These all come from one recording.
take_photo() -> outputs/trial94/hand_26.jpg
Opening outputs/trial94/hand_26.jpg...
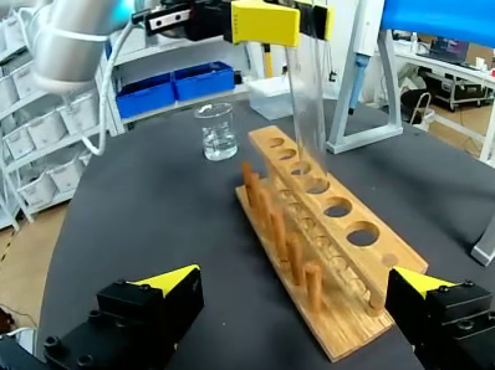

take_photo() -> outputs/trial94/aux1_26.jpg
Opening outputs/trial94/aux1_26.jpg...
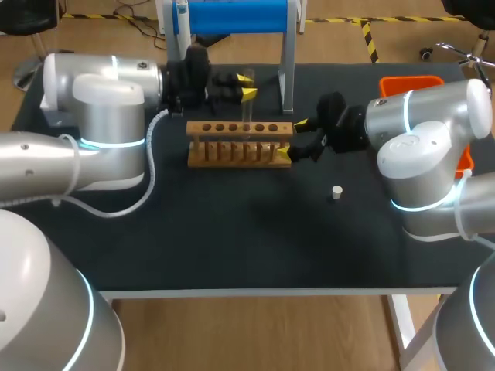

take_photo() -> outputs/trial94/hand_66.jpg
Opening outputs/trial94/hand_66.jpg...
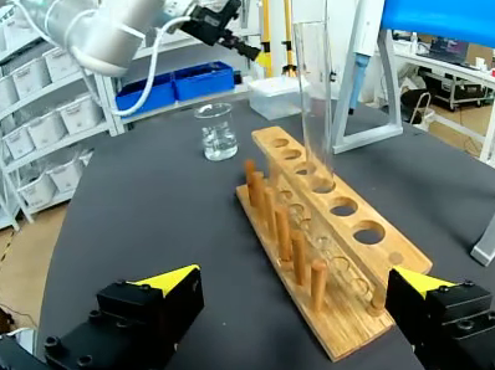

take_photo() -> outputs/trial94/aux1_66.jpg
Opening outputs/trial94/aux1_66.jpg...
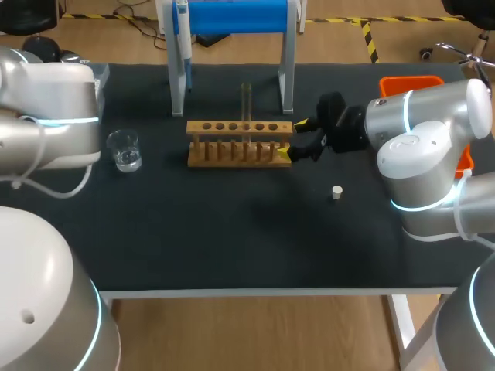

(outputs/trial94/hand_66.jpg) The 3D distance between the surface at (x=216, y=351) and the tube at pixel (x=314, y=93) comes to 0.208 metres.
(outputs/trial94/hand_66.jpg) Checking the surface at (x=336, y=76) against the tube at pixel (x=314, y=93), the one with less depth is the tube at pixel (x=314, y=93).
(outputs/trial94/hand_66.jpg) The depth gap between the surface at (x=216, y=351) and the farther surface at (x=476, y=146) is 1.497 metres.
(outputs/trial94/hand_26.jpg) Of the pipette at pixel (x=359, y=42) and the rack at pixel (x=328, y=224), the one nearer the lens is the rack.
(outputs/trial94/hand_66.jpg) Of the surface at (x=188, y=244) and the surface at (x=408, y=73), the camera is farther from the surface at (x=408, y=73).
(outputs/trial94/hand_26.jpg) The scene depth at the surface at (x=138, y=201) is 0.384 metres.
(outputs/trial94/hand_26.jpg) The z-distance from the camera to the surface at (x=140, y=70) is 1.983 metres.
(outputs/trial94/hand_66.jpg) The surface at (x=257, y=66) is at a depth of 2.140 metres.
